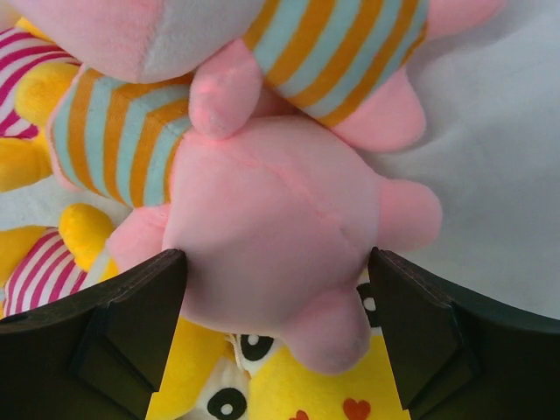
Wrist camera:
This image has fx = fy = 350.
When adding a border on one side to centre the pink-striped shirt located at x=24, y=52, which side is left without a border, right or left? right
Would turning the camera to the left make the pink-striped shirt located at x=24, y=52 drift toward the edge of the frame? no
